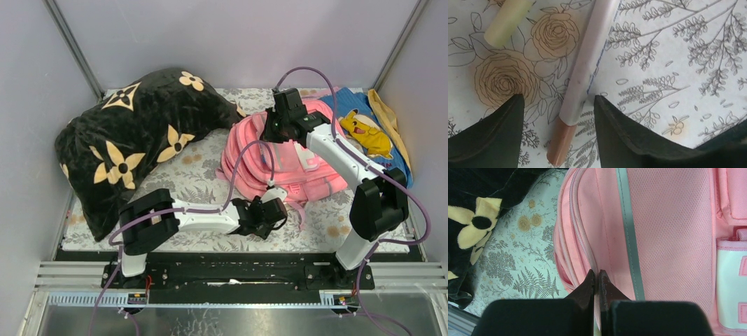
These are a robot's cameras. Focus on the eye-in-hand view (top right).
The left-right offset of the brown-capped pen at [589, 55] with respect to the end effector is 1.7 cm right.
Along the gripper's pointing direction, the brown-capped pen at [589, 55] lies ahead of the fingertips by 1.6 cm.
